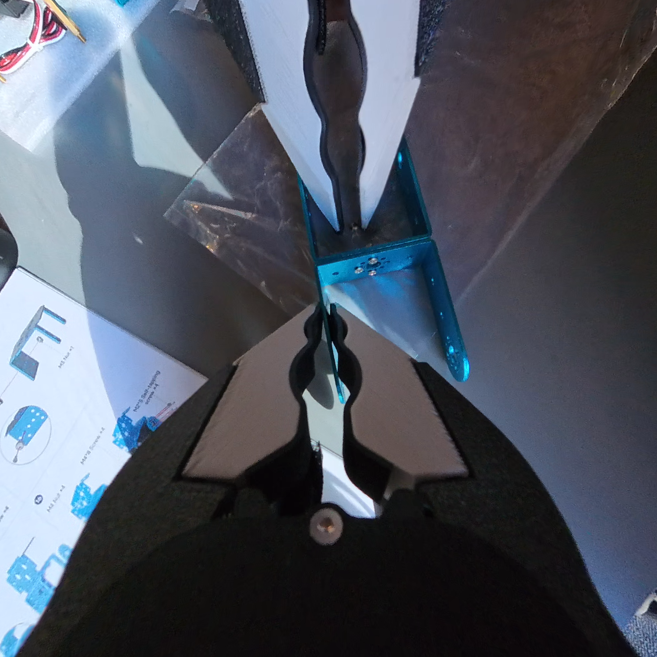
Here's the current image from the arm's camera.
Prompt: Could you check if the surface at <256, 40> is closer to the camera than 27cm? Reply YES or NO.
Response: YES.

Prompt: Does the surface at <486, 492> appear closer to the camera than the surface at <451, 39> in this picture? Reply YES or NO.
Response: YES.

Prompt: Estimate the distance between the camera and the surface at <461, 197>. (in cm)
Response: 16.1cm.

Prompt: What's the spatial distance between the surface at <461, 197> and the surface at <476, 230>? (in cm)
Response: 2.1cm.

Prompt: I'd like the distance from the camera to the surface at <284, 283>. (in cm)
Response: 16.8cm.

Prompt: what depth is the surface at <655, 284> at
(in cm)
Response: 13.8cm.

Prompt: How far is the surface at <476, 230> from me, looking through this camera? (in cm)
Response: 15.6cm.

